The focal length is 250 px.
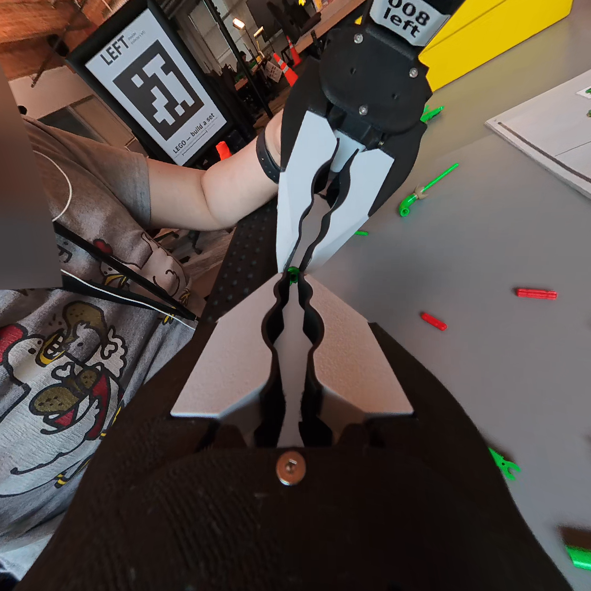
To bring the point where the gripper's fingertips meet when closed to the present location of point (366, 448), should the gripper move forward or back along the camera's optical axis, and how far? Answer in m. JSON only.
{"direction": "back", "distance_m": 0.100}

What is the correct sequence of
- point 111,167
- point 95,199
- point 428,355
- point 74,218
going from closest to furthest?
point 428,355 < point 74,218 < point 95,199 < point 111,167

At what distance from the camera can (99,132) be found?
476.7 centimetres

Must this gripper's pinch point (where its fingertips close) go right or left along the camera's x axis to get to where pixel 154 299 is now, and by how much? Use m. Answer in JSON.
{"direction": "left", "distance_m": 0.172}

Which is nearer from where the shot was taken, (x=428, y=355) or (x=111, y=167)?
(x=428, y=355)

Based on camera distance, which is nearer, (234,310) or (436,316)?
(234,310)

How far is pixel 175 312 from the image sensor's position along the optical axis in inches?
11.89

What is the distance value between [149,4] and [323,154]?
786 mm

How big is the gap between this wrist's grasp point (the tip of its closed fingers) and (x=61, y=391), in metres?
0.223

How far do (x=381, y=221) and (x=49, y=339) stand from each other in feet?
1.039

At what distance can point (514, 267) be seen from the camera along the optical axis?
0.500 feet

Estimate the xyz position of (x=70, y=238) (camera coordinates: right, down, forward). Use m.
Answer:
(-0.235, -0.059, 0.259)

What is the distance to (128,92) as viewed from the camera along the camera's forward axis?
0.610 metres

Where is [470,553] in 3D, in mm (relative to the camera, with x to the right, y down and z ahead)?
(28, 41, 40)

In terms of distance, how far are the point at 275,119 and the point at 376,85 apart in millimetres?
118

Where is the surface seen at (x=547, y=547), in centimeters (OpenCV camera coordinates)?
(9.1, 9.1, 8.9)

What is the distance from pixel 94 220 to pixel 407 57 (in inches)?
13.68

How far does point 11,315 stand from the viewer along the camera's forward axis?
7.97 inches

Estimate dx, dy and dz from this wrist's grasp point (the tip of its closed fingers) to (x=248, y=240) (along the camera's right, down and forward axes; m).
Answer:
(-0.060, -0.059, 0.174)

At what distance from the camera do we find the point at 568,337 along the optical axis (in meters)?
0.120

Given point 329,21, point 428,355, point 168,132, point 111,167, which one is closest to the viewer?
point 428,355

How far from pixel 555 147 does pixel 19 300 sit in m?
0.444

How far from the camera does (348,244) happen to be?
24.8 cm

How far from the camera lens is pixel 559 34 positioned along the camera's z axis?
0.270m

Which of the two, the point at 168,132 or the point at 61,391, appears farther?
the point at 168,132

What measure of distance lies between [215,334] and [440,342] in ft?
0.432

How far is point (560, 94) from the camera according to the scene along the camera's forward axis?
217mm
